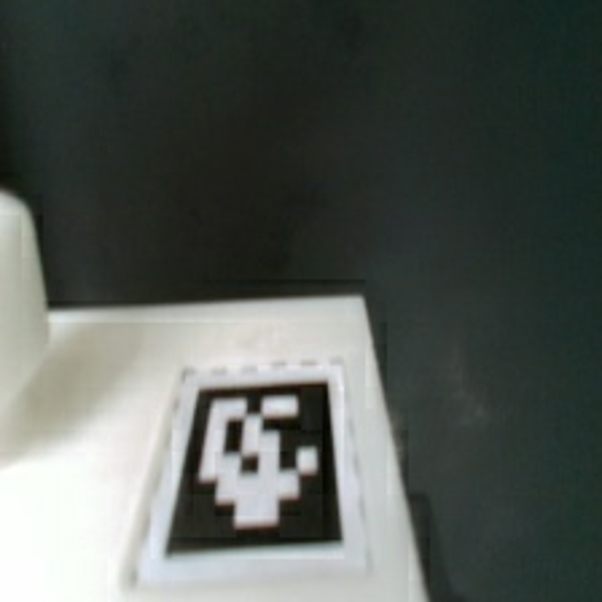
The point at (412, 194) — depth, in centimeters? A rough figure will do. 13 centimeters.
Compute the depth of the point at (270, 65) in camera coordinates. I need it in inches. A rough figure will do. 5 inches.
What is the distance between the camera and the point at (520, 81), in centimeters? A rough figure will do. 12 centimeters.
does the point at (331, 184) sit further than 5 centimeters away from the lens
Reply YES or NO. YES.
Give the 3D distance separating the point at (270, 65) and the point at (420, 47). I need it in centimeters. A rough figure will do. 4 centimeters.
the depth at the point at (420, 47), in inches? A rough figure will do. 5 inches.
